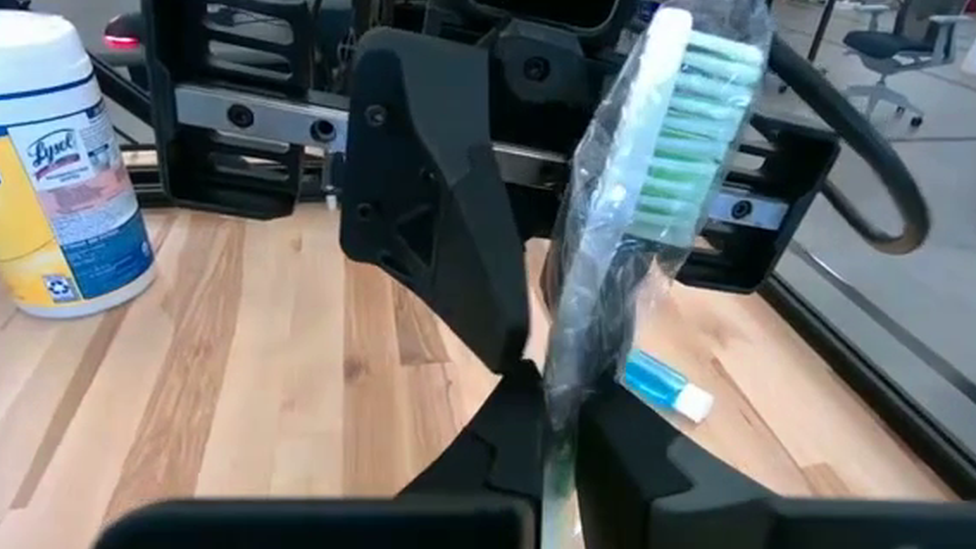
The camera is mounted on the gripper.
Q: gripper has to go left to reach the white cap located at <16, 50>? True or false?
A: True
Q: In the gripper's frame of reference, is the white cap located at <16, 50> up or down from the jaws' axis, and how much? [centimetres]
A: up 7
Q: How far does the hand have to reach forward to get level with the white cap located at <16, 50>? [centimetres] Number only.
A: 29
